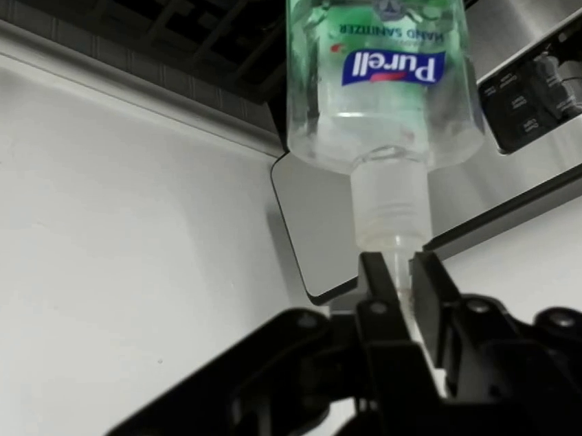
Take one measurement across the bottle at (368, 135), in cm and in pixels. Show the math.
True size: about 6.6 cm
Edges: (288, 135), (483, 135)
Size in the image = 483 - 288 = 195 px
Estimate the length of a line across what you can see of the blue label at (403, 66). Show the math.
True size: about 3.3 cm
Edges: (343, 67), (444, 66)
Size in the image = sqrt((444 - 343)^2 + (67 - 66)^2) = 101 px
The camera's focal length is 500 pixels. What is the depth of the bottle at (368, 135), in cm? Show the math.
Depth = focal length * true size / size in the image = 500 * 6.6 / 195 = 16.9 cm
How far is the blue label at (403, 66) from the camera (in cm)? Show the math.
Depth = focal length * true size / size in the image = 500 * 3.3 / 101 = 16.3 cm
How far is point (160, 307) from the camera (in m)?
0.504
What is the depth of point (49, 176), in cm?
48.8
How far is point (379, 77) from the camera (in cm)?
16.3
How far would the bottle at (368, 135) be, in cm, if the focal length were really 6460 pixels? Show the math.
Depth = focal length * true size / size in the image = 6460 * 6.6 / 195 = 218.6 cm
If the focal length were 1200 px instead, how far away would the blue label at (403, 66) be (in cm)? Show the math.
Depth = focal length * true size / size in the image = 1200 * 3.3 / 101 = 39.2 cm
